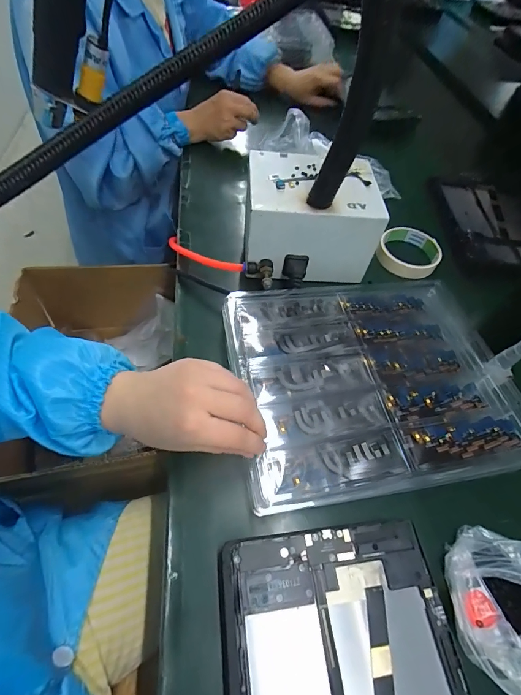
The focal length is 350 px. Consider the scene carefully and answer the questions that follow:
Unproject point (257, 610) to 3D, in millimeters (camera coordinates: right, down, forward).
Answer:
(-2, 185, 245)

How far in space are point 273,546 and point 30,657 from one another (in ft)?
0.729

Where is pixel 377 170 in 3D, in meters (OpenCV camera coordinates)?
(0.183, -0.276, 0.541)

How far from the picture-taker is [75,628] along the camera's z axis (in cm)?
35.9

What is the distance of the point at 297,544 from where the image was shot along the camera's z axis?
269 mm

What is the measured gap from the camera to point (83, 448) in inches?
11.47

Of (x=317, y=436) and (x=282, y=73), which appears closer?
(x=317, y=436)

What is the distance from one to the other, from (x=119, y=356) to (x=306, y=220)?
0.247 m

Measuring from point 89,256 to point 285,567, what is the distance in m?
0.845

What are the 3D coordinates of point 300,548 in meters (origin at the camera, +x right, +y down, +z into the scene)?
(0.030, 0.155, 0.268)

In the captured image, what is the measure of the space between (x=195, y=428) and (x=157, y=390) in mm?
47

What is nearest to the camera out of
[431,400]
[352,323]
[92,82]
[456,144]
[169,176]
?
[92,82]

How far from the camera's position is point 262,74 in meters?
0.771

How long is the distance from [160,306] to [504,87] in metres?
2.094

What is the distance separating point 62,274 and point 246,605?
2.178ft

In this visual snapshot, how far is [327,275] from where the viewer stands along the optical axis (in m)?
0.453

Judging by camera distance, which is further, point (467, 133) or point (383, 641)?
point (467, 133)

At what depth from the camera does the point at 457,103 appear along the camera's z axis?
108.7 centimetres

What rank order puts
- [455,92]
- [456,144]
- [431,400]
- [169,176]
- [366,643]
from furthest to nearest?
[456,144], [455,92], [169,176], [431,400], [366,643]

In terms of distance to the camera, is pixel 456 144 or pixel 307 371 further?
pixel 456 144

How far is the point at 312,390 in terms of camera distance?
1.122ft

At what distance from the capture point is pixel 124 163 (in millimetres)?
587

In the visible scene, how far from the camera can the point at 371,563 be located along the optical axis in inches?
10.53
